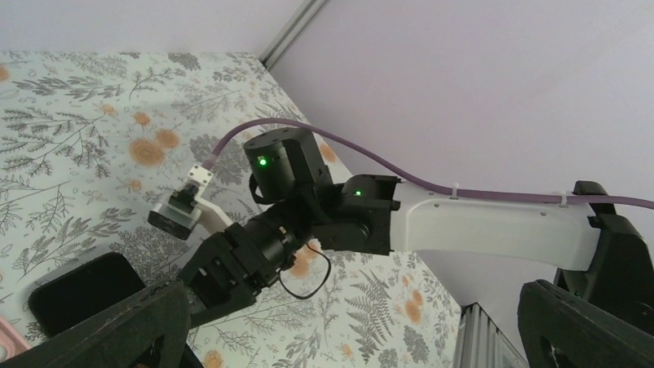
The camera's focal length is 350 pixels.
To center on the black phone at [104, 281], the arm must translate left.
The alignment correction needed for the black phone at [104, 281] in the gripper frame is 21.6 centimeters to the left and 14.5 centimeters down.
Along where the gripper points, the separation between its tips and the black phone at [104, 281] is 16.2 centimeters.
